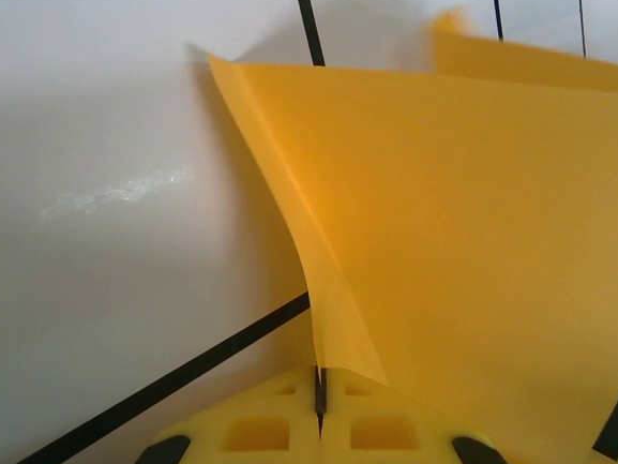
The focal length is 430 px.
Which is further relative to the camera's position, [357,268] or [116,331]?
[357,268]

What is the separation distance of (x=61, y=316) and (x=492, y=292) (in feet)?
0.275

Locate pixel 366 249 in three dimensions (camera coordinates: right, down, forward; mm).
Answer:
(13, 4, 96)

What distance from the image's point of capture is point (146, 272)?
0.076 m

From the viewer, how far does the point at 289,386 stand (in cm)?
8.1

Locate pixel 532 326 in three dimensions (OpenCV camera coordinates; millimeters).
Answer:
(50, 21, 93)

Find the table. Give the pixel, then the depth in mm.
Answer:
(114, 190), 72 mm

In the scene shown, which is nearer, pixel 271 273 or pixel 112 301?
pixel 112 301

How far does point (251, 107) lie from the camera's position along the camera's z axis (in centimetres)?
8.6

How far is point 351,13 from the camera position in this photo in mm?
108

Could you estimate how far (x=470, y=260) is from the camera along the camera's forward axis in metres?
0.092

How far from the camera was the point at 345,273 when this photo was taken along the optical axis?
0.099m

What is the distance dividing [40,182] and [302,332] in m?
0.062

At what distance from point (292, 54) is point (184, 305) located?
6.0 cm

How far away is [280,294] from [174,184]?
3.4 centimetres

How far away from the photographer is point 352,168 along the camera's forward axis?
0.089 metres

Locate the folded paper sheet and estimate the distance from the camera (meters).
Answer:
[478, 243], 0.091 meters

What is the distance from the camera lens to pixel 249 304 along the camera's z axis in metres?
0.090
